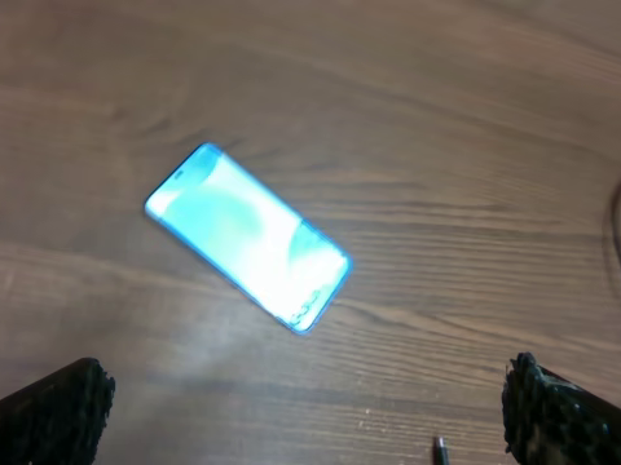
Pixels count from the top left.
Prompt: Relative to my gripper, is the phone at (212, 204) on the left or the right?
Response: Left

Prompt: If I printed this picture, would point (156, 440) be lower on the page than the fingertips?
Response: Yes

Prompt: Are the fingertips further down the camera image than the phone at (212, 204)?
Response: Yes

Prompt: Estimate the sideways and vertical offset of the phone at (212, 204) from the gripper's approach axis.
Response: Left: 77mm and down: 50mm

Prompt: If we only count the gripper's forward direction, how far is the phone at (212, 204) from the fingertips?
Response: Roughly 228mm

